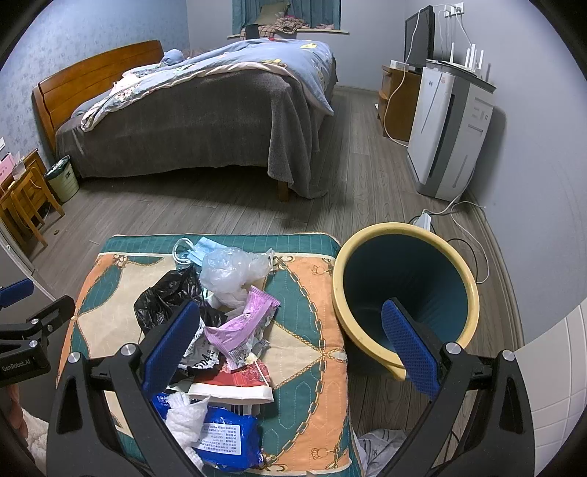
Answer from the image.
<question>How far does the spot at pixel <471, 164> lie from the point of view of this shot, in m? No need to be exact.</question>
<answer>It's 0.69 metres away.</answer>
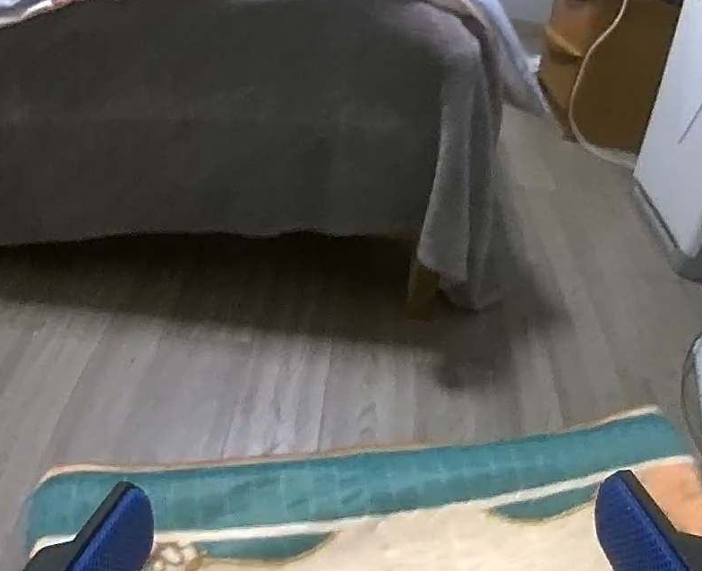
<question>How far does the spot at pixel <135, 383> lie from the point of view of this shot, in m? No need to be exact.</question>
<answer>It's 0.72 metres away.</answer>
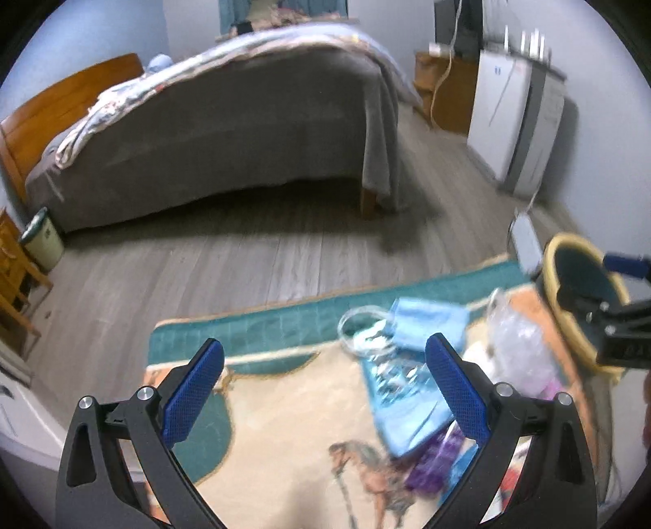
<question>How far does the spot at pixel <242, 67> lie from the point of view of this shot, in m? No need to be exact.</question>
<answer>It's 0.42 metres away.</answer>
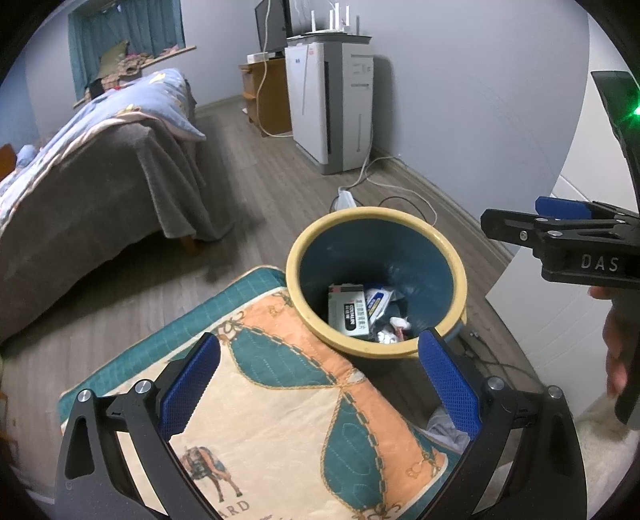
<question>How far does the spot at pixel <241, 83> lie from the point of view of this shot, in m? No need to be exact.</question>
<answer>It's 2.26 metres away.</answer>
